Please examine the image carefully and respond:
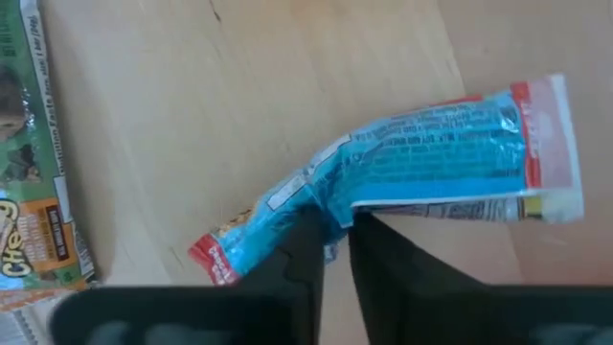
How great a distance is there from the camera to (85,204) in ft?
0.468

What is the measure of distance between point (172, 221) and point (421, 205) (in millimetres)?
108

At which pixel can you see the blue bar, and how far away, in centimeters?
(420, 164), 8.9 centimeters

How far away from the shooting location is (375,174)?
93 mm

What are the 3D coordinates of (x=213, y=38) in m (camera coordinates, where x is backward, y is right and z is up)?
(-0.122, -0.036, 0.053)

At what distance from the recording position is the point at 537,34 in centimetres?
10.6

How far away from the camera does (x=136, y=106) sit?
13.3 cm

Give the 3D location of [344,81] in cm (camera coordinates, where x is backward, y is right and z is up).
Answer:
(-11.7, 1.5, 3.4)

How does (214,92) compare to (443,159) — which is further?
(214,92)

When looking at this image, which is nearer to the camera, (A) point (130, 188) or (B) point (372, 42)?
(B) point (372, 42)

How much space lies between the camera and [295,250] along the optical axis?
7.2 cm

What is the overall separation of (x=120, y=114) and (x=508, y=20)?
0.513 feet

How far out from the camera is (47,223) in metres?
0.126

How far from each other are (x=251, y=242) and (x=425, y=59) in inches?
3.57

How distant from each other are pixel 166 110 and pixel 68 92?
0.044 metres

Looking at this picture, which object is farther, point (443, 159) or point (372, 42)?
point (372, 42)

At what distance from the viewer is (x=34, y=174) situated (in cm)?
12.2

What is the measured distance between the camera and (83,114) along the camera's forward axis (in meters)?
0.134
